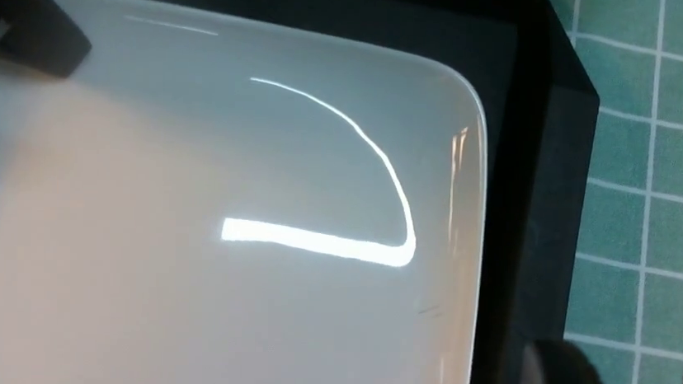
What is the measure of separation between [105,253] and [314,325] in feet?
0.327

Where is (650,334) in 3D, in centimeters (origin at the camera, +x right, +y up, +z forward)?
(15.1, -7.0, 36.2)

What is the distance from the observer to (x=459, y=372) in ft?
1.122

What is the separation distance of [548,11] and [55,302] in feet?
0.894

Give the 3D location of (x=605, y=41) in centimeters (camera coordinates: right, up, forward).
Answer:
(14.2, 8.1, 40.1)

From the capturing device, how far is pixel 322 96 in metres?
0.369

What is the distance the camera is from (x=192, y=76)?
0.366m

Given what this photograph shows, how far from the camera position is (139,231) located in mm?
346

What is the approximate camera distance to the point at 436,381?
0.341 meters

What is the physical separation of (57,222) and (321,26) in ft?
0.517

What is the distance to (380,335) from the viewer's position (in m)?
0.345

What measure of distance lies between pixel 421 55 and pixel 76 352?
21.6 cm

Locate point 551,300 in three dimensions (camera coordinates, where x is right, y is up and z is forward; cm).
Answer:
(9.3, -4.8, 33.0)

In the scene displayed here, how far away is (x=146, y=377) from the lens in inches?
13.00

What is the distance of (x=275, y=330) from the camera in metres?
0.341

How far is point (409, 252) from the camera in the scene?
1.165 feet

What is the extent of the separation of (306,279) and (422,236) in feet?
0.195

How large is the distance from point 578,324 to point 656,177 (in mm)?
89
